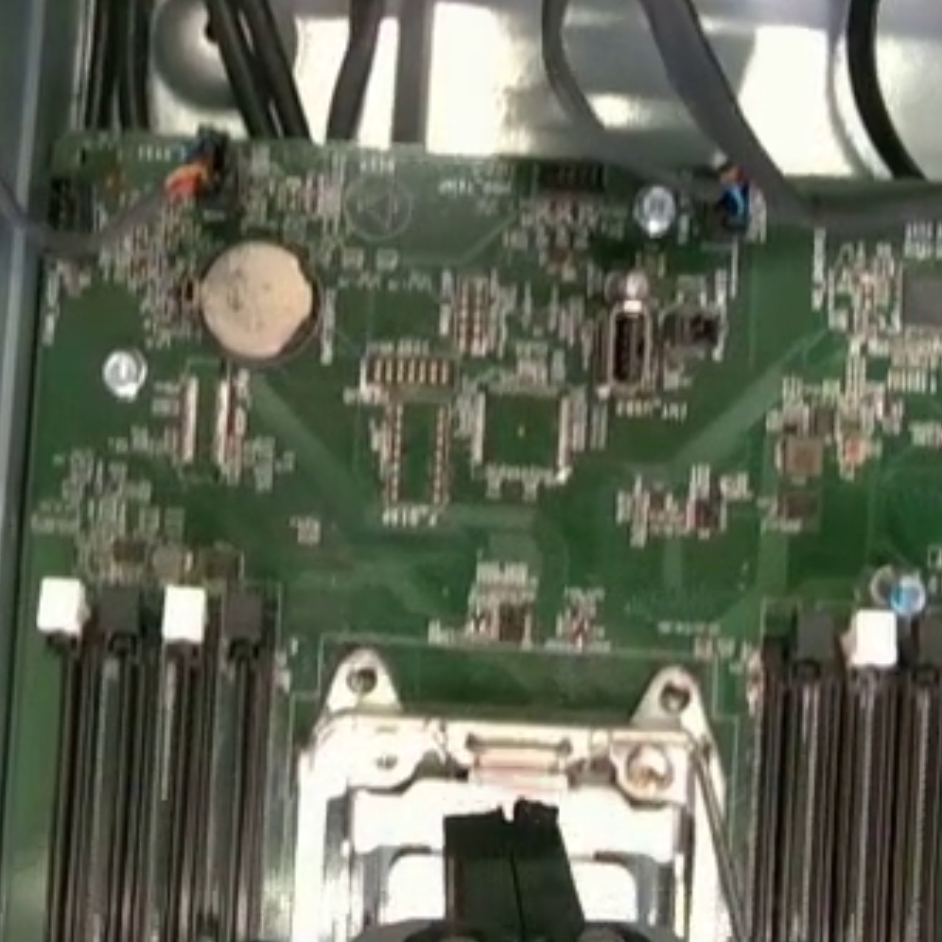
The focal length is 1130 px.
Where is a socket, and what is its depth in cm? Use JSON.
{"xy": [517, 776], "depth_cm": 19.5}
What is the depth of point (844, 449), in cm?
20.4
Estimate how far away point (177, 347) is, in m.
0.204
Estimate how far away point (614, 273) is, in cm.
20.5
